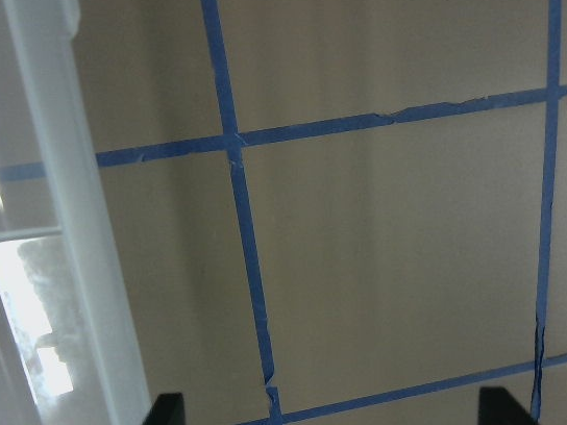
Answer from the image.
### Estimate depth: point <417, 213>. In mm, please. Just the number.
371

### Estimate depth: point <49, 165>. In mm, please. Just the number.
151

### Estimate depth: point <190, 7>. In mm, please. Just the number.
308

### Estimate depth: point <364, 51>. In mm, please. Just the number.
330

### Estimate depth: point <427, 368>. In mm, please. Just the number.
416

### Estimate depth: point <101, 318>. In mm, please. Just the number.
180

